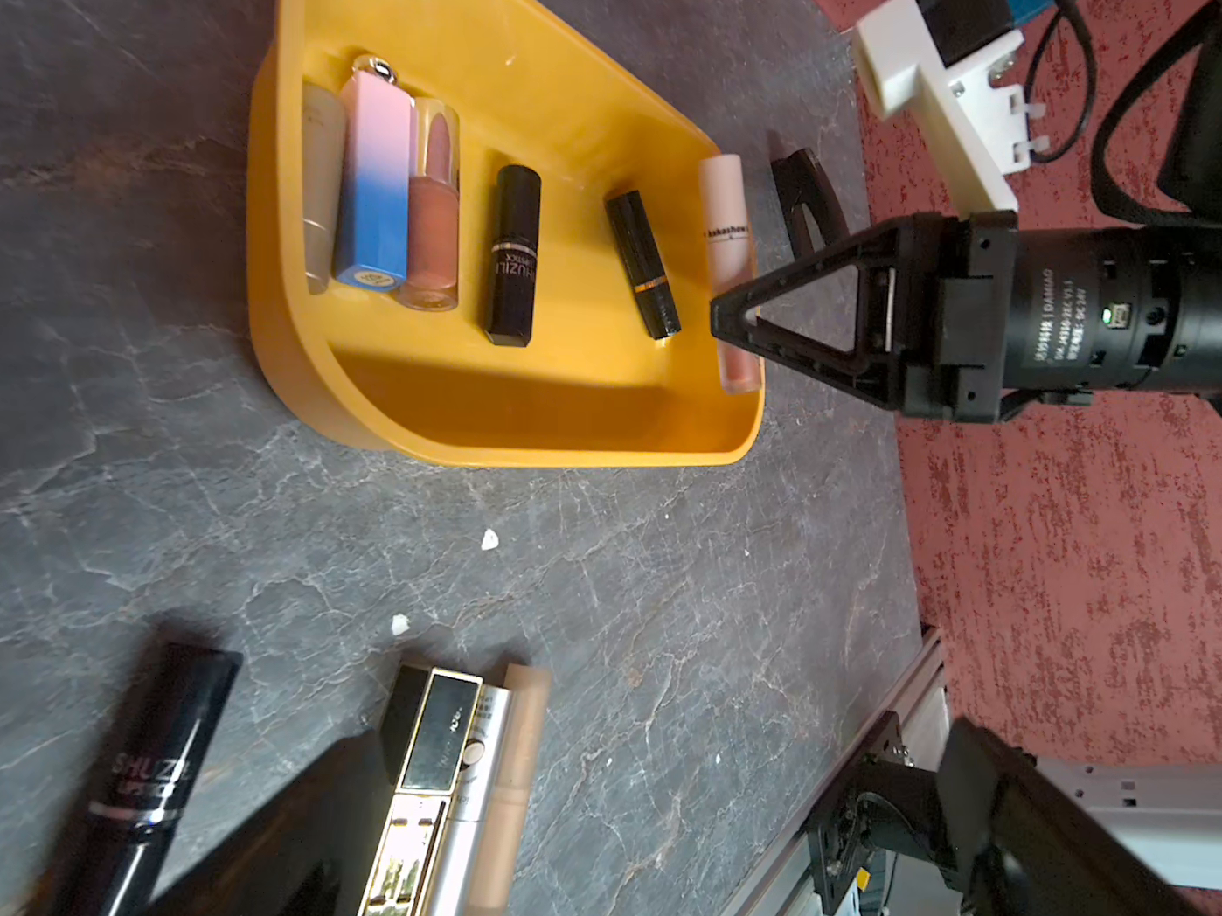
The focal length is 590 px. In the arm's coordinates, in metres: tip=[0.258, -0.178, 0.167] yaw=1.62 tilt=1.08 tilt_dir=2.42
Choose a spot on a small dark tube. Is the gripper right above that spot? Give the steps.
Small dark tube: at (136, 797)
Spot straight below the gripper: (272, 663)
Error right in the picture ≈ -0.032 m
Error up in the picture ≈ -0.026 m
Picture right, in the arm's axes = (cos(yaw), sin(yaw)) = (cos(1.62), sin(1.62)) = (-0.049, 0.999)
Picture up, in the arm's axes = (-sin(yaw), cos(yaw)) = (-0.999, -0.049)
Move = error right × picture right + error up × picture up = -0.032 × (-0.049, 0.999) + (-0.026) × (-0.999, -0.049) = (0.028, -0.031) m
Target = tip + move = (0.258, -0.178) + (0.028, -0.031) = (0.286, -0.209) m
Length of the move = √(0.028² + (-0.031)²) = 0.042 m
Lined up (within 0.02 m)? 0.042 ≥ 0.02, so no
